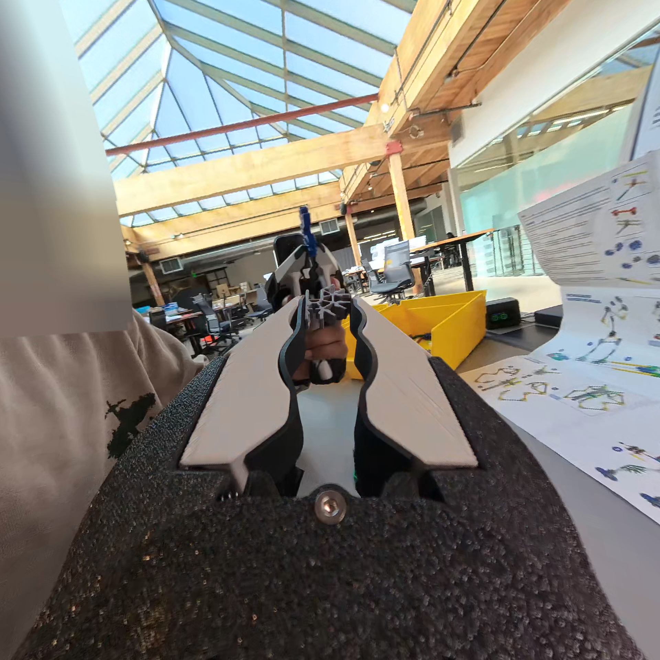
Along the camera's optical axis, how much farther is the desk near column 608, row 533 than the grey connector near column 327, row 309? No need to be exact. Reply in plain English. About 0.05 metres further away.
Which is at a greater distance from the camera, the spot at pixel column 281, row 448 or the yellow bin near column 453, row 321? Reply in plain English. Farther: the yellow bin near column 453, row 321
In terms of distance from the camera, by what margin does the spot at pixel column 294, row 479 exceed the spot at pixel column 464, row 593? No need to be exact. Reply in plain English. The gap is 0.28 metres.
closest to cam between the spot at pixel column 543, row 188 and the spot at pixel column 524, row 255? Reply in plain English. Should be the spot at pixel column 543, row 188.
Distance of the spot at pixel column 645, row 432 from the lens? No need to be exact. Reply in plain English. Around 0.26 metres.
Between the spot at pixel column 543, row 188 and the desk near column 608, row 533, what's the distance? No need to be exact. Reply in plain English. About 5.45 metres, straight-line.
